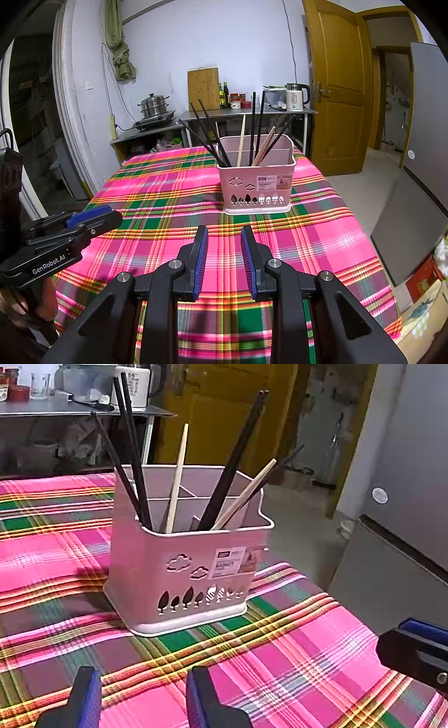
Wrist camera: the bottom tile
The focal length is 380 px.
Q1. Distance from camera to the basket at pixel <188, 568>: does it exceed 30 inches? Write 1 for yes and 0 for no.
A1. 0

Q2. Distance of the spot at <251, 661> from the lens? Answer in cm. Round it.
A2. It's 36 centimeters away.

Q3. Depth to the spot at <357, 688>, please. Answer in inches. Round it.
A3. I'd say 15 inches.

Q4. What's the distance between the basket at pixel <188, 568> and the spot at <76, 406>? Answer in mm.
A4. The distance is about 1287 millimeters.

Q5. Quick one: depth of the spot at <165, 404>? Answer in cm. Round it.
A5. Its depth is about 160 centimeters.

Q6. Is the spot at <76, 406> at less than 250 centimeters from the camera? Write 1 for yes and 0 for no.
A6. 1

